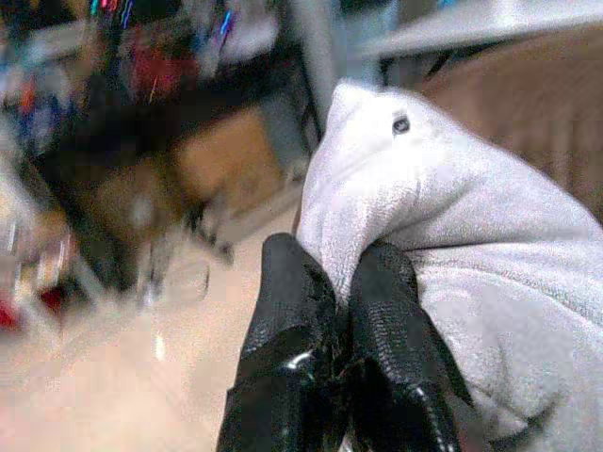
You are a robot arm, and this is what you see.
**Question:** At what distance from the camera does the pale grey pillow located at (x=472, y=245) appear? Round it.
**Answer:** 10 cm

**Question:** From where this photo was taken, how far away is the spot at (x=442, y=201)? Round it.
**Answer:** 10 cm

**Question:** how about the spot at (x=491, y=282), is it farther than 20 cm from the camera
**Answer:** Nope

